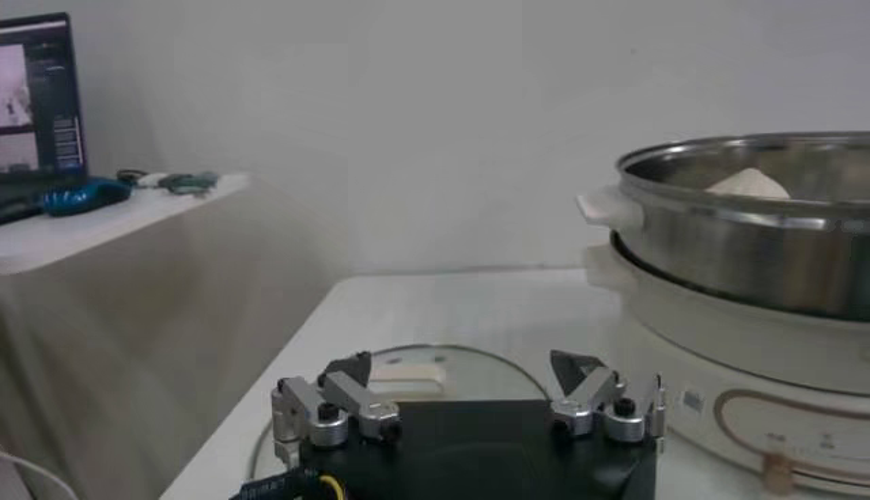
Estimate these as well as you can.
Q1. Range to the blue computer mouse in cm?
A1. 48.9

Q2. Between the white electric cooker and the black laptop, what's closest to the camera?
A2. white electric cooker

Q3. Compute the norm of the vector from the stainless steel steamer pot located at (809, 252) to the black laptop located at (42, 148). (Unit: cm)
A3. 93.1

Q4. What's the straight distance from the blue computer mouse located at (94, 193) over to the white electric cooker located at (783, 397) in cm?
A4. 66.6

